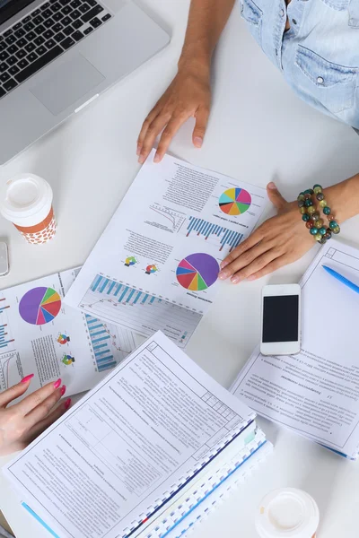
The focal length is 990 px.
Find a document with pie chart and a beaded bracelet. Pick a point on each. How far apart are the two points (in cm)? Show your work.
Document with pie chart: at (167, 248), depth ≈ 155.0 cm
Beaded bracelet: at (315, 214), depth ≈ 152.1 cm
Difference across the image ≈ 23.3 cm
Depth difference = 155.0 - 152.1 = 2.9 cm
Total distance = √(difference across the image² + depth difference²) = √(23.3² + 2.9²) = 23.5 cm
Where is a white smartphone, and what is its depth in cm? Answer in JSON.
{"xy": [281, 320], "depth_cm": 146.4}
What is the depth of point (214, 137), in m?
1.639
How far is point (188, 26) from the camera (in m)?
1.709
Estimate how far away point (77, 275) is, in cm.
155.3
